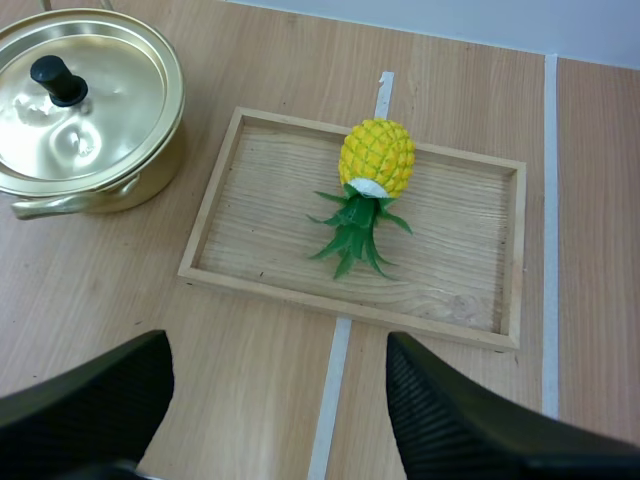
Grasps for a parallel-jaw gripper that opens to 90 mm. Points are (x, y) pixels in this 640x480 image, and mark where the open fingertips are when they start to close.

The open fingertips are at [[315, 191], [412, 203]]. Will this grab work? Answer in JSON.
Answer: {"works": true}

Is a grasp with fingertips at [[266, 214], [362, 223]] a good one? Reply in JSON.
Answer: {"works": false, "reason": "finger_hits_object"}

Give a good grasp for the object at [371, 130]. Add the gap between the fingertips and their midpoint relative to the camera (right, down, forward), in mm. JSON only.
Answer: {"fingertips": [[313, 191], [413, 211]], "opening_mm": 80, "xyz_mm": [32, -34, 306]}

